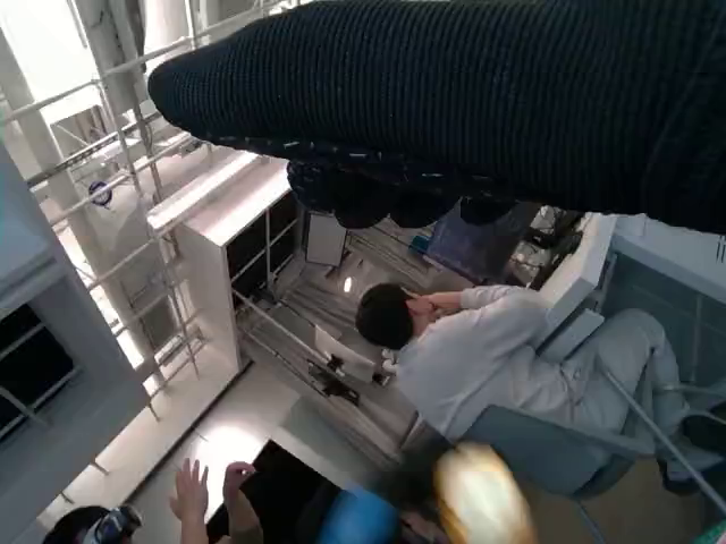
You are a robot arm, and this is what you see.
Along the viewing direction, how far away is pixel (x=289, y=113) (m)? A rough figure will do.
0.07 m, roughly.
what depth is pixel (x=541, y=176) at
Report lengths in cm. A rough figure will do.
Estimated at 6 cm.
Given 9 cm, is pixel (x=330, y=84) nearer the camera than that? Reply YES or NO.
YES
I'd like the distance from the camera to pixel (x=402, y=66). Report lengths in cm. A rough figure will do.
Estimated at 6 cm.
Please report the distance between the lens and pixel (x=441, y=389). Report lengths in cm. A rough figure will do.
Somewhere near 112 cm.
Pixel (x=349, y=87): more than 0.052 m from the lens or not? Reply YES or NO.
YES
